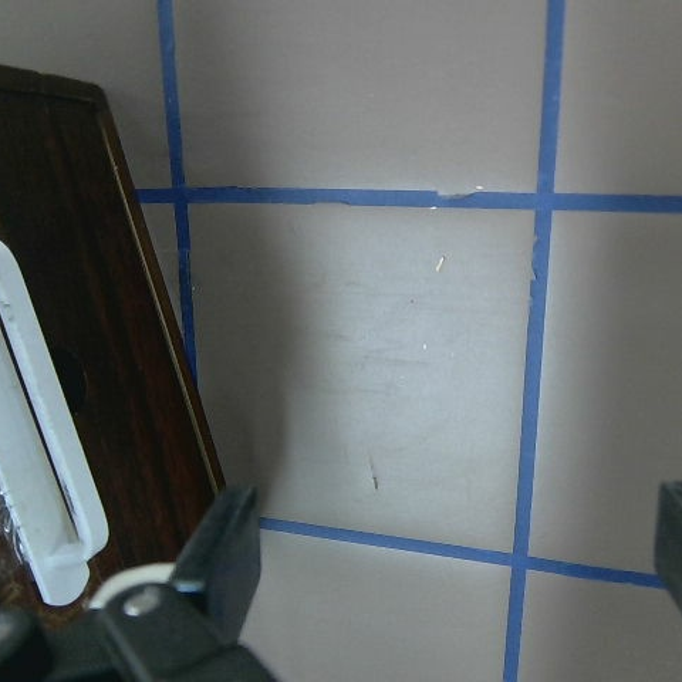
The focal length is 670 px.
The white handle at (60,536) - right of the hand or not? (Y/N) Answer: N
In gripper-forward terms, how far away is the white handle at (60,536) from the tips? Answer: 15 centimetres
